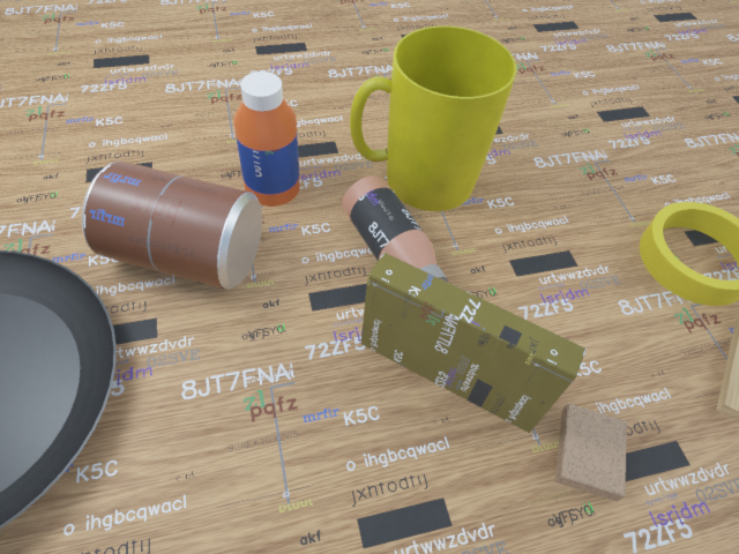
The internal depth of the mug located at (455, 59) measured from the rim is 11.9 centimetres.
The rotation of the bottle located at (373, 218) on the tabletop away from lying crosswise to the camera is 62°.
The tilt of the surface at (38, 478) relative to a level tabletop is 26°.
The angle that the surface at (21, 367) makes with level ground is 0°.
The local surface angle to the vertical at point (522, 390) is 0°.
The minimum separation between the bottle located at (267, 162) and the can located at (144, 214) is 3.3 centimetres.
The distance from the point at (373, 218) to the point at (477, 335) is 14.6 centimetres.
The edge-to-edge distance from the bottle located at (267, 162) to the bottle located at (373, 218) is 4.8 centimetres.
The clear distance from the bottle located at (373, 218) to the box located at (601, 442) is 11.9 centimetres.
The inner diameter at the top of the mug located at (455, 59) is 8.9 centimetres.
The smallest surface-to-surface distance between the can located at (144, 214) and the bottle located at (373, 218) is 6.8 centimetres.
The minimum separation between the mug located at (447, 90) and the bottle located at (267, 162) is 4.3 centimetres.
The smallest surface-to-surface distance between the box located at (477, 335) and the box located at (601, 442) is 1.5 centimetres.
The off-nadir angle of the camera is 36°.
